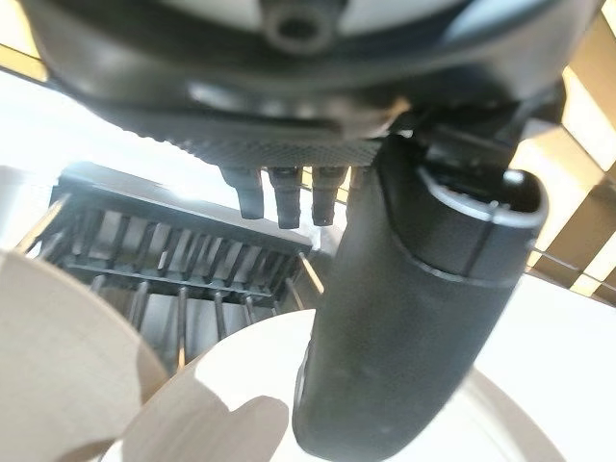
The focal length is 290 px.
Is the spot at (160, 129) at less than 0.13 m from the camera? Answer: yes
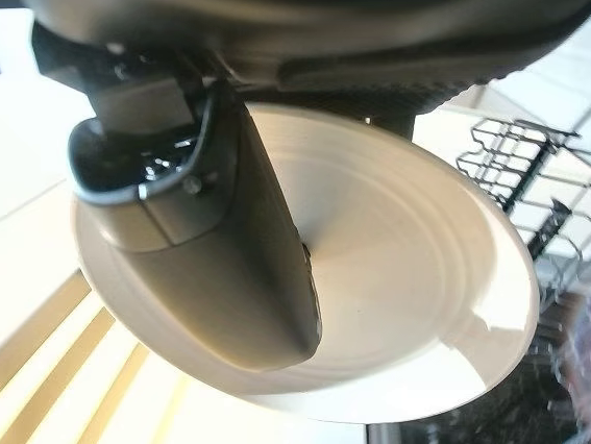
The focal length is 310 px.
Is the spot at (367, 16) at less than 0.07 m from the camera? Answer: yes
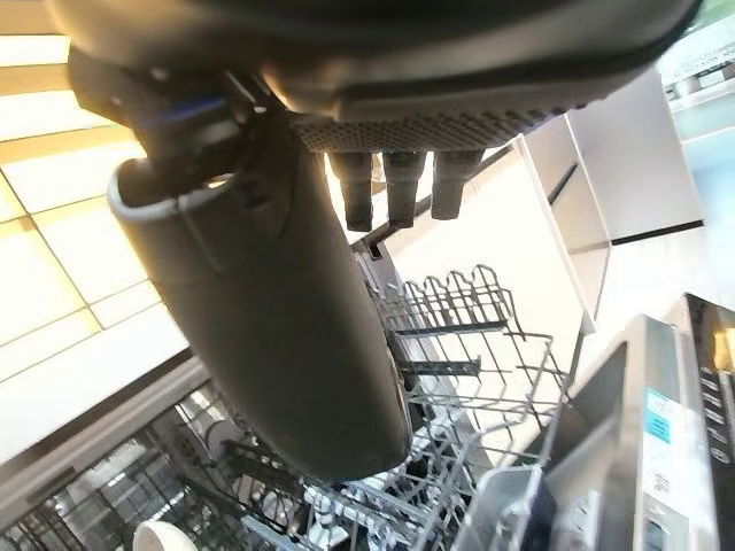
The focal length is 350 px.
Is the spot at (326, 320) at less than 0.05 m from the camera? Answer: no
